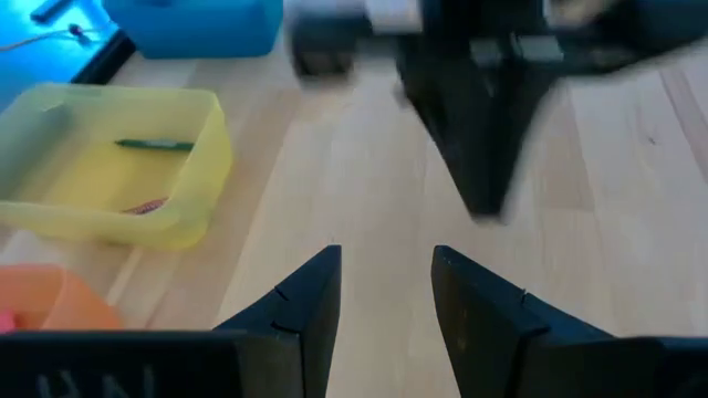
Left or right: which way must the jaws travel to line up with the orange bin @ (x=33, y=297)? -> The orange bin @ (x=33, y=297)? left.
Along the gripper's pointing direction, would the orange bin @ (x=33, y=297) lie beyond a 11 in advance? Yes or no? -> No
